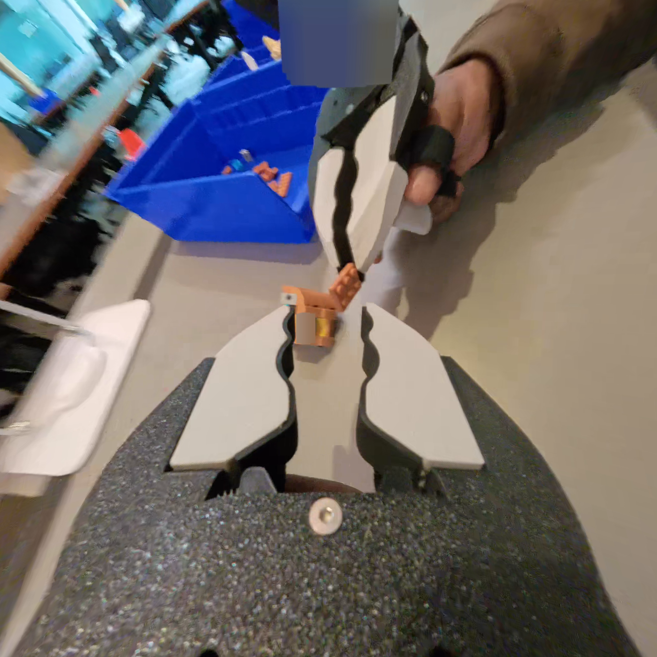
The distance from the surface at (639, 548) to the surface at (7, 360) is 216.9 cm.
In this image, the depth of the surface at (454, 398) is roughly 7.8 cm.
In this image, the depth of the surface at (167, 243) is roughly 46.3 cm.
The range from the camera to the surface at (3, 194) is 134.7 cm.
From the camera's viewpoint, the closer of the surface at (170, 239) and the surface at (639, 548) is the surface at (639, 548).
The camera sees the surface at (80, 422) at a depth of 33.0 cm.
